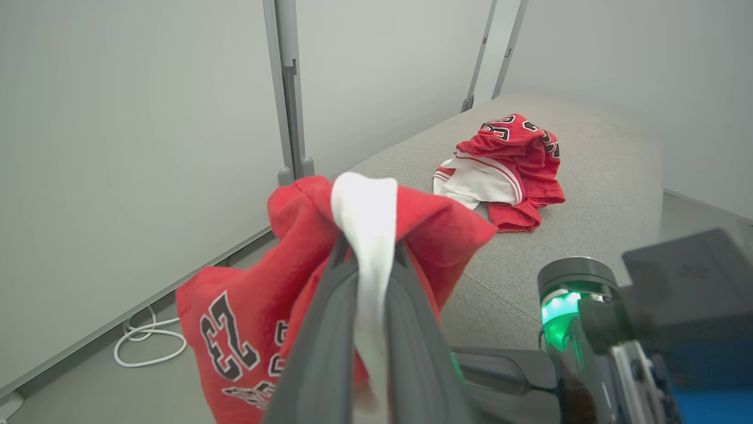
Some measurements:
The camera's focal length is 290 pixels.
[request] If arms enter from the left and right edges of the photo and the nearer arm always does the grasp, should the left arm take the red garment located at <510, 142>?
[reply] No.
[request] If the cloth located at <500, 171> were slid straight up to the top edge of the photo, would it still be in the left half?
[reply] No.
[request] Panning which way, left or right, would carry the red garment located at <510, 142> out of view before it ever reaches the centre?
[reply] Left.
